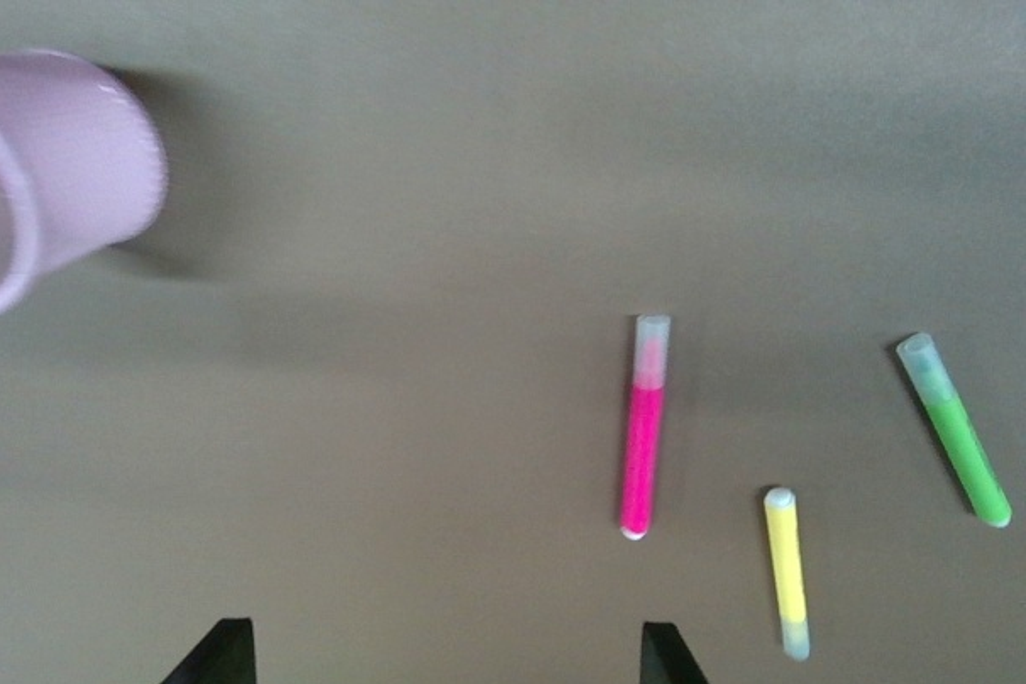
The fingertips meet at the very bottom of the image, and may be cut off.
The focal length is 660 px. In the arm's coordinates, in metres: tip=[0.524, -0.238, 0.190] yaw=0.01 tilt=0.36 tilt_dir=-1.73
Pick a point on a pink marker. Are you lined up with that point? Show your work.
Pink marker: at (650, 329)
Where the gripper would land: (489, 374)
Gap right in the picture ≈ 0.078 m
Gap up in the picture ≈ 0.026 m
Picture right, in the arm's axes = (cos(yaw), sin(yaw)) = (cos(0.01), sin(0.01)) = (1.000, 0.010)
Picture up, in the arm's axes = (-sin(yaw), cos(yaw)) = (-0.010, 1.000)
Move = gap right × picture right + gap up × picture up = 0.078 × (1.000, 0.010) + 0.026 × (-0.010, 1.000) = (0.078, 0.027) m
New position = tip + move = (0.524, -0.238) + (0.078, 0.027) = (0.602, -0.211) m
Length of the move = √(0.078² + 0.027²) = 0.083 m
Lined up (within 0.02 m)? 0.083 ≥ 0.02, so no
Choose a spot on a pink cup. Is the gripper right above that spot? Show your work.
Pink cup: at (53, 153)
Where the gripper would land: (489, 374)
Gap right in the picture ≈ -0.144 m
Gap up in the picture ≈ 0.114 m
Picture right, in the arm's axes = (cos(yaw), sin(yaw)) = (cos(0.01), sin(0.01)) = (1.000, 0.010)
Picture up, in the arm's axes = (-sin(yaw), cos(yaw)) = (-0.010, 1.000)
Move = gap right × picture right + gap up × picture up = -0.144 × (1.000, 0.010) + 0.114 × (-0.010, 1.000) = (-0.145, 0.113) m
New position = tip + move = (0.524, -0.238) + (-0.145, 0.113) = (0.379, -0.125) m
Length of the move = √((-0.145)² + 0.113²) = 0.184 m
Lined up (within 0.02 m)? 0.184 ≥ 0.02, so no
